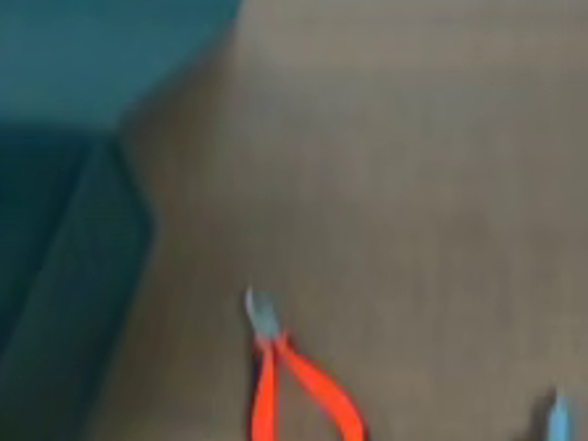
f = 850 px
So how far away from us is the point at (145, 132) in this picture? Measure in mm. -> 503 millimeters.
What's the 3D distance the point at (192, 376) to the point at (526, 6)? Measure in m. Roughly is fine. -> 0.30 meters.
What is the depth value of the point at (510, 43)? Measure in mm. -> 506 millimeters.
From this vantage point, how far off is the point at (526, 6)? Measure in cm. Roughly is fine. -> 52 centimeters.
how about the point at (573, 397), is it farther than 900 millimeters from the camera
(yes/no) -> No.
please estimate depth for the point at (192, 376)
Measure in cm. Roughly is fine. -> 41 centimeters.
